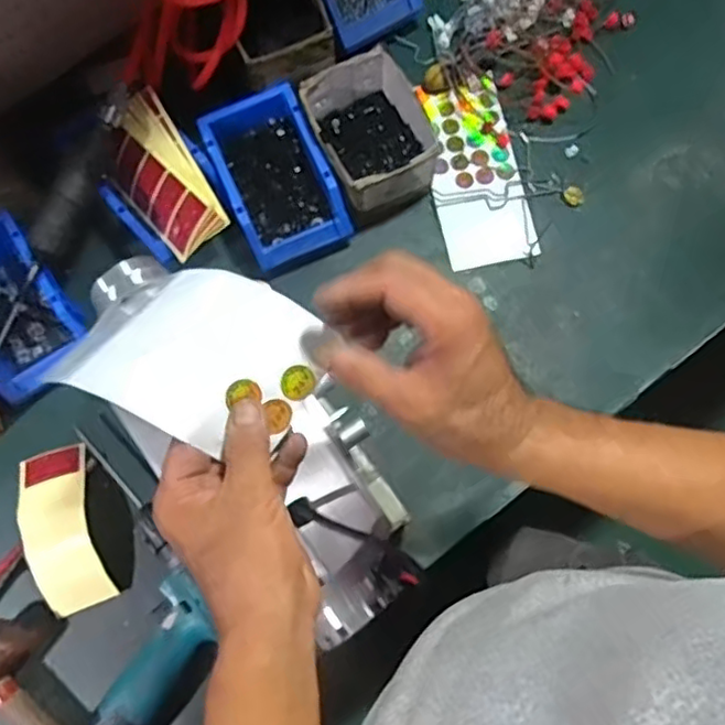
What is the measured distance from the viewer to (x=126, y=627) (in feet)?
2.33

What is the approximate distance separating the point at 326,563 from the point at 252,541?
0.656 feet

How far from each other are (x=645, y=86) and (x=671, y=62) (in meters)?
0.05

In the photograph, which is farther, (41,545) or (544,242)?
(544,242)

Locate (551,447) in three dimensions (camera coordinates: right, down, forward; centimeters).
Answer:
(10.6, 4.8, 38.3)

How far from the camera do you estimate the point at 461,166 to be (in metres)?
0.83

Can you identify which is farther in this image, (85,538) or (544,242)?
(544,242)

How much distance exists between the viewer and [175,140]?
0.76 m

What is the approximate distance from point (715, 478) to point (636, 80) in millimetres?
639

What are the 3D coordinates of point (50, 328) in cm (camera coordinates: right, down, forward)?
(-36.4, -3.9, 79.6)

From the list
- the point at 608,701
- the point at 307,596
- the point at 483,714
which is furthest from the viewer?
the point at 307,596

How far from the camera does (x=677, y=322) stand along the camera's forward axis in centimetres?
78.3

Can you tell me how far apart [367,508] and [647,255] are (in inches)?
18.87

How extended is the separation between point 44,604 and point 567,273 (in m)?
0.69

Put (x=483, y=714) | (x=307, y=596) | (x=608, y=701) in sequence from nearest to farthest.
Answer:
(x=608, y=701), (x=483, y=714), (x=307, y=596)

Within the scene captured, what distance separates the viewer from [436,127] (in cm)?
85.7

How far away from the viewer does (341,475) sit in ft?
1.85

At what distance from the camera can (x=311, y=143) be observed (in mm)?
755

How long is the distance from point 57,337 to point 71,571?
26.5 centimetres

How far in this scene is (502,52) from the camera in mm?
821

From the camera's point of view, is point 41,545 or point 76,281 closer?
point 41,545

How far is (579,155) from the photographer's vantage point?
2.711ft

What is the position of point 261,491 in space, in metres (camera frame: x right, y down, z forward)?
(-0.055, 0.070, 0.371)
